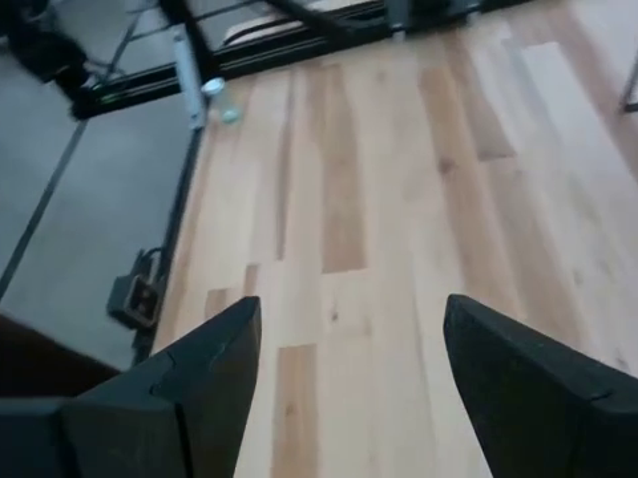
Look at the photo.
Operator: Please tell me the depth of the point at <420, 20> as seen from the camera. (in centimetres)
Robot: 62.8
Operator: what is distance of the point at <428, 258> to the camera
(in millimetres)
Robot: 423
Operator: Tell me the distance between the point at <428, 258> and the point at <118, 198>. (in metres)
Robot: 1.903
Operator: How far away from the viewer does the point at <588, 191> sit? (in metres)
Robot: 0.417
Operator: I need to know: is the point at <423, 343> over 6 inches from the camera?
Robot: yep
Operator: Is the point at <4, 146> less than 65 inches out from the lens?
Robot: nope
